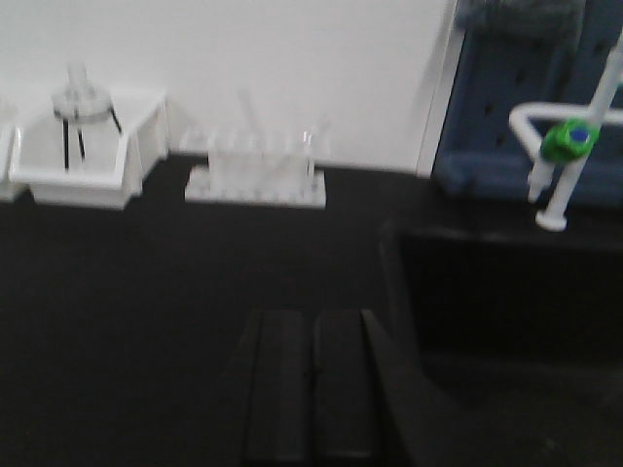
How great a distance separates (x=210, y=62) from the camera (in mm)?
788

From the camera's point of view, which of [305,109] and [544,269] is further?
[305,109]

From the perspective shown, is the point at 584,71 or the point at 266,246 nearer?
the point at 266,246

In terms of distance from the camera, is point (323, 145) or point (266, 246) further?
point (323, 145)

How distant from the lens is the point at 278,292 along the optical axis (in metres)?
0.58

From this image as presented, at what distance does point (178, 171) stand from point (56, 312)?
0.34 meters

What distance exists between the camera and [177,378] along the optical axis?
47.0 cm

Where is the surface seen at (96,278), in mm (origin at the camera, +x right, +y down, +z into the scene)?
(-256, 74, 579)

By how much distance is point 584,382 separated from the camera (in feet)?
2.65

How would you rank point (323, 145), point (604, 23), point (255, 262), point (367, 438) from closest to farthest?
point (367, 438), point (255, 262), point (604, 23), point (323, 145)

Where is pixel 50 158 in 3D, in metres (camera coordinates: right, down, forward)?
(-0.376, -0.085, 0.701)

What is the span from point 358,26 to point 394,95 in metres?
0.13

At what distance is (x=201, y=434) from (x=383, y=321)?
0.50 meters

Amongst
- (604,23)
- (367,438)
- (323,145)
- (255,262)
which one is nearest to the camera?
(367,438)

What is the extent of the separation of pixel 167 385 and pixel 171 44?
543 millimetres

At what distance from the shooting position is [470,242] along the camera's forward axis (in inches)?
27.92

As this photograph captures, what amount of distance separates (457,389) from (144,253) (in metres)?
0.53

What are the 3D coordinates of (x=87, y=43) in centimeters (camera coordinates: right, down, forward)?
(-35.8, -27.7, 77.6)

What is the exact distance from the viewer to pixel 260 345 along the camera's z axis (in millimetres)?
103

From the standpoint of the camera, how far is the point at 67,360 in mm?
481

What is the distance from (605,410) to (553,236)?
0.30 m

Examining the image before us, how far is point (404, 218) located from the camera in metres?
0.74

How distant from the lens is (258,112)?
0.83 meters
